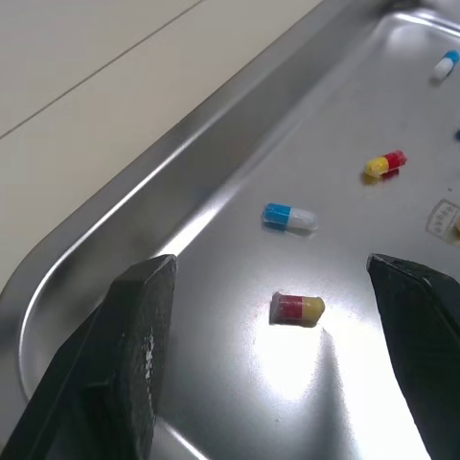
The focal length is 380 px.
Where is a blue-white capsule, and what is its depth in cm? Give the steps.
Location: (280, 215)
Edges: (264, 211), (316, 224)
Span in the image = √((316 - 264)² + (224 - 211)²) = 54 px
Physical span ≈ 2.1 cm
Depth = focal length · physical span / span in the image = 380 · 2.1 / 54 = 14.8 cm
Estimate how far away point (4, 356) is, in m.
0.104
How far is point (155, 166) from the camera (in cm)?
14.0
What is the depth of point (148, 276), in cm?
8.3
